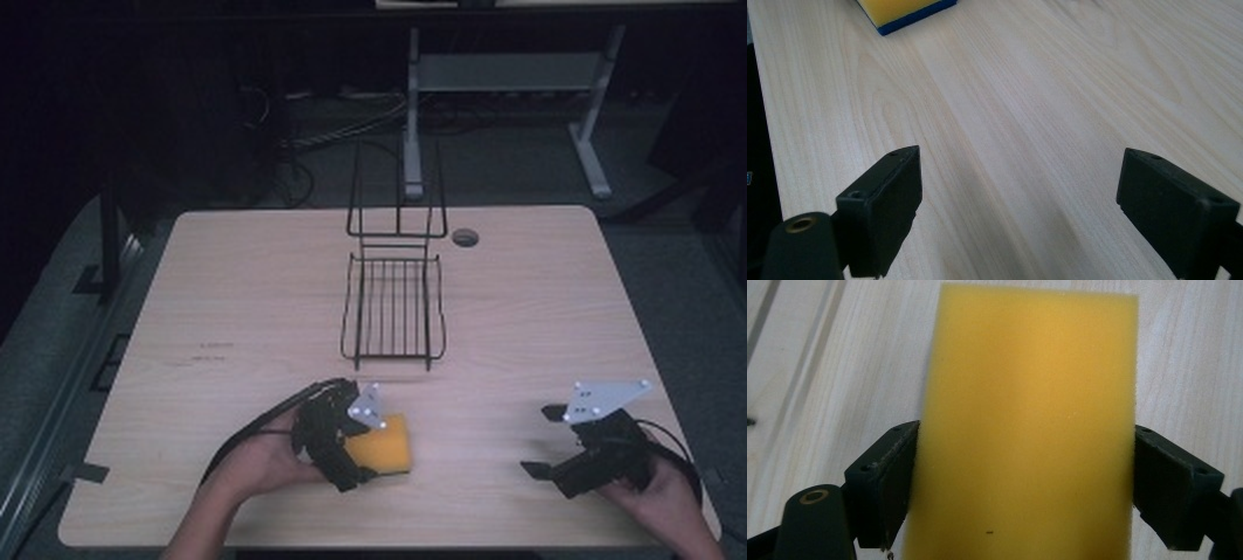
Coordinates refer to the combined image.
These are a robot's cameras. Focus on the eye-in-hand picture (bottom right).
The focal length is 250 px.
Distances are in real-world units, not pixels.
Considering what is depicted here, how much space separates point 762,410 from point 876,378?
0.057 metres

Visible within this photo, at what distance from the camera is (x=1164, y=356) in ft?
0.391

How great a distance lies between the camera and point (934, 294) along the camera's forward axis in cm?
12.8

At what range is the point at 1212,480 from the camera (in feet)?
0.204

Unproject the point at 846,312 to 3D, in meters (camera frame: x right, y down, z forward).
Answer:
(-0.075, -0.055, 0.128)

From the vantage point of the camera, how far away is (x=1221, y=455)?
0.112m

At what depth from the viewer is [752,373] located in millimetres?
125

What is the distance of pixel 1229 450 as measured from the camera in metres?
0.112

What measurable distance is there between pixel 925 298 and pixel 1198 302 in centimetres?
13.4

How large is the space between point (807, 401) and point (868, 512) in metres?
0.088

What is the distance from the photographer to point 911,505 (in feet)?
0.260

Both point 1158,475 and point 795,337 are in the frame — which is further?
point 795,337

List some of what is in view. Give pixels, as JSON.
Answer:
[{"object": "sponge", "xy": [1028, 425]}]

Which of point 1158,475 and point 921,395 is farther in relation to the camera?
point 921,395

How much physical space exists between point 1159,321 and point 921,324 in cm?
11.6

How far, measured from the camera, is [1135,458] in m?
0.083

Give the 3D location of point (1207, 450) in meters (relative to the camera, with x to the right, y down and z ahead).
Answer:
(0.095, 0.014, 0.113)
